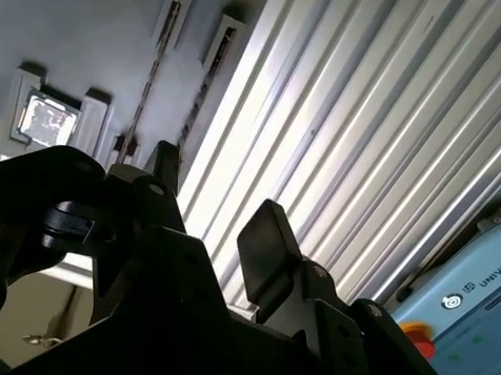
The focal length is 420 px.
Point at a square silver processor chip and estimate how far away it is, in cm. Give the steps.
Pixel: (48, 121)
Endpoints: (24, 111), (72, 133)
Span in pixels = sqrt((72 - 24)^2 + (133 - 111)^2) = 53 px
Real span ≈ 3.5 cm
Distance = focal length * real span / span in pixels = 420 * 3.5 / 53 = 27.7 cm
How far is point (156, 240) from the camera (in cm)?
9.1
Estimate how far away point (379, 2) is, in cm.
26.7
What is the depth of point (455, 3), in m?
0.267
